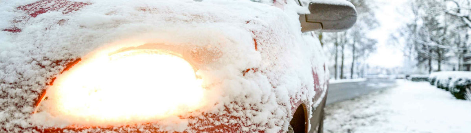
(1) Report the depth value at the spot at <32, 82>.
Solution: Approximately 76.5cm.
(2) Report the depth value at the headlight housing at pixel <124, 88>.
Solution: Approximately 76.1cm.
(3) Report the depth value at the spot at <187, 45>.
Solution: Approximately 78.6cm.
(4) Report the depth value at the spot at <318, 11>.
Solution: Approximately 97.4cm.
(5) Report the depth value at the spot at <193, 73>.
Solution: Approximately 77.3cm.
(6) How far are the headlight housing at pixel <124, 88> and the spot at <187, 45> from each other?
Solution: Just about 19.5cm.
